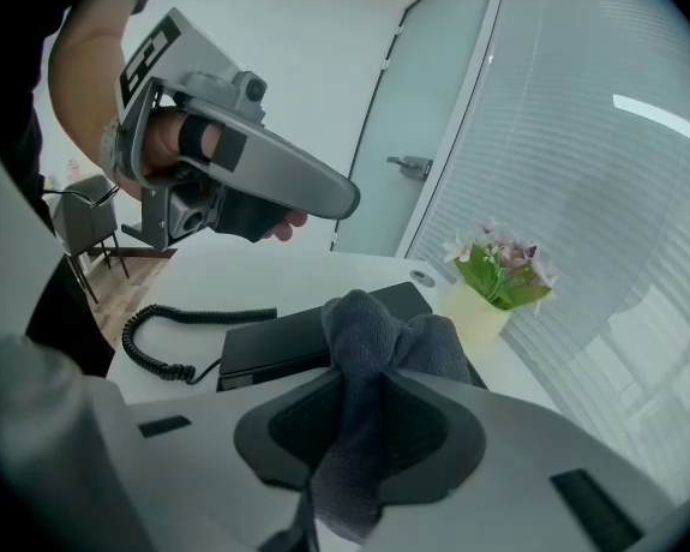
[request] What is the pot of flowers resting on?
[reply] The white table
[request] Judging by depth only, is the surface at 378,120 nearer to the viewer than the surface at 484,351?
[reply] No.
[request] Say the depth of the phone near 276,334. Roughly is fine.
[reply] 6 inches.
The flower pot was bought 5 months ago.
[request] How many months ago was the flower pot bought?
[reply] 5 months ago
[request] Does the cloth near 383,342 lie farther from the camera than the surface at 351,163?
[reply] No.
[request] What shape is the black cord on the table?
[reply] Coiled, like a spiral
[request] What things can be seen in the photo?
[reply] A dark cloth held in a gripper, a black desk phone with a coiled cord, a pot of flowers, a white table, a chair, a door, window blinds, and a person's arm with a second hand-held gripper.
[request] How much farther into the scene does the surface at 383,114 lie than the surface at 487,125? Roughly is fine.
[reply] 21 inches.
